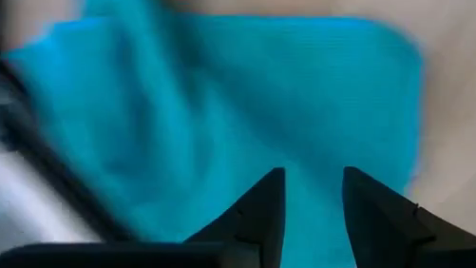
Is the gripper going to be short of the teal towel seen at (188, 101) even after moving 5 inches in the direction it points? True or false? false
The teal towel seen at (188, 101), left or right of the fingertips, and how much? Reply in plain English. Relative to the jaws, the side-to-side position of the teal towel seen at (188, 101) is 6.2 centimeters to the left.
